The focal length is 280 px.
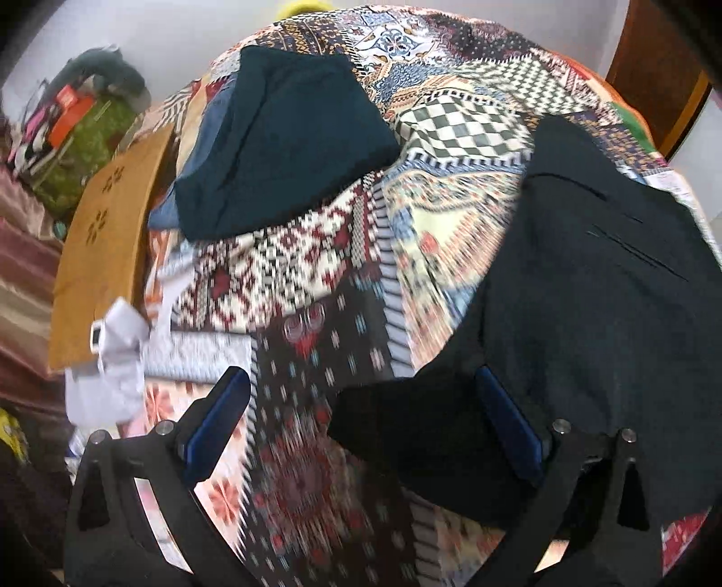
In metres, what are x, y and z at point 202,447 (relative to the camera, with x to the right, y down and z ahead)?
(-0.048, 0.047, 0.063)

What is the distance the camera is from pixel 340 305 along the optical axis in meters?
0.170

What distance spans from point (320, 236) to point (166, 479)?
0.206m

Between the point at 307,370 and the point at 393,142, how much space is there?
0.208 meters

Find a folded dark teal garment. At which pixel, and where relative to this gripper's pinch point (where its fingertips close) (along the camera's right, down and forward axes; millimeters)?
[280, 149], offset (-93, -196, 146)

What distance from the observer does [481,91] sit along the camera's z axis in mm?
241

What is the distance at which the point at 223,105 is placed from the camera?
29.7 centimetres

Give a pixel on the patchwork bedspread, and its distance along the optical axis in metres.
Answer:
(315, 280), 0.205 metres

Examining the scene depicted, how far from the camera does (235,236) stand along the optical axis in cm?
25.4

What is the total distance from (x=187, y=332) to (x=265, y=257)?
103 mm

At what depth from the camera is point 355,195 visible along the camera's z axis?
0.778ft

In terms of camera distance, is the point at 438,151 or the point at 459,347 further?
the point at 438,151

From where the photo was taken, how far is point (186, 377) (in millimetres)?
202

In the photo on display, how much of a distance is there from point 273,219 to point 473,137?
0.208 m

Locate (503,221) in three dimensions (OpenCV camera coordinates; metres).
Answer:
(0.089, -0.044, 0.154)

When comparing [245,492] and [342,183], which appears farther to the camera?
[342,183]

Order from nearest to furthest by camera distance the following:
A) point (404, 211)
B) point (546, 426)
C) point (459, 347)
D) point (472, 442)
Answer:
point (546, 426) → point (472, 442) → point (459, 347) → point (404, 211)

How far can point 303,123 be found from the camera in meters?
0.291

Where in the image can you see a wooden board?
(104, 252)

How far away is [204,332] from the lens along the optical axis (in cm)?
21.9
